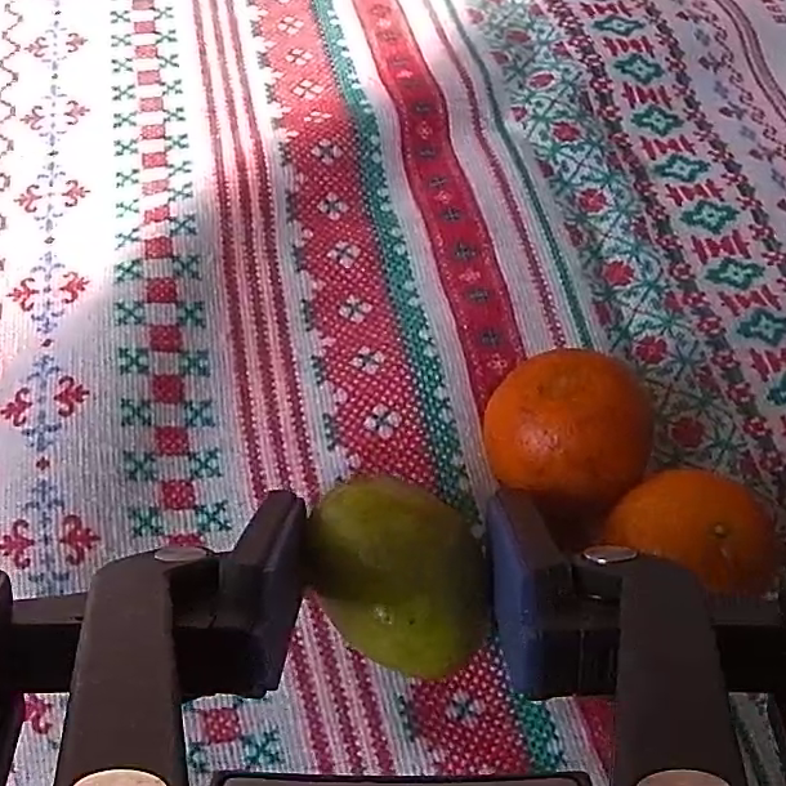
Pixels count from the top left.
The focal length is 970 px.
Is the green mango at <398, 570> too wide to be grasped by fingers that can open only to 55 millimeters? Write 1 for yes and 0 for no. 0
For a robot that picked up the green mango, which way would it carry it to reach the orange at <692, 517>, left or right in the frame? right
